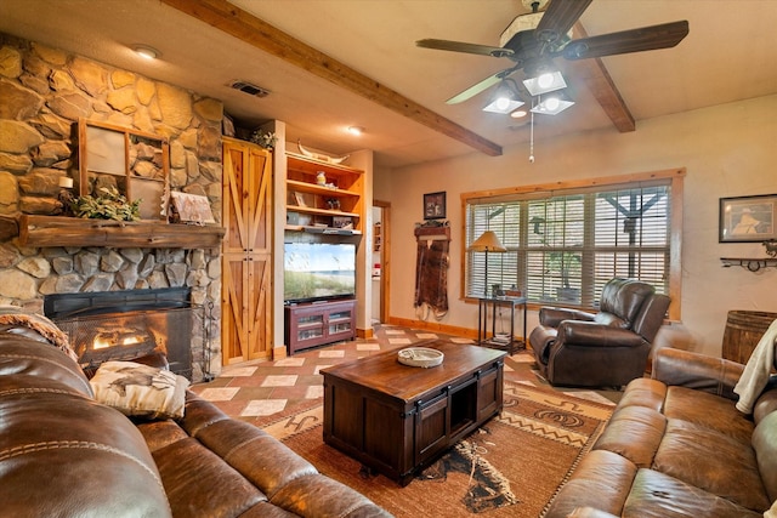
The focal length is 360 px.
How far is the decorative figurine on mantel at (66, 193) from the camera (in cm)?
264.5
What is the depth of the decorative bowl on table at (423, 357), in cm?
239.2
